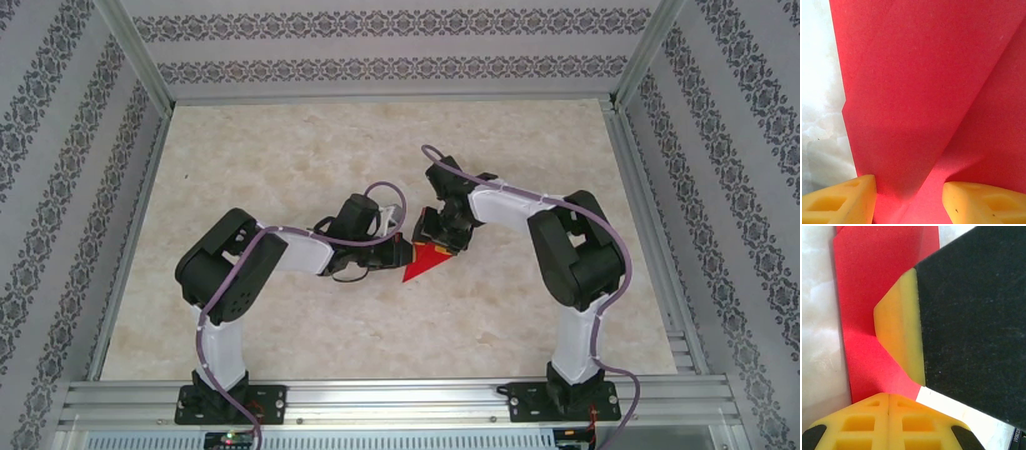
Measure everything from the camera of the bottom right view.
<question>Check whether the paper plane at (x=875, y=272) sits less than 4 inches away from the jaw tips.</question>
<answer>yes</answer>
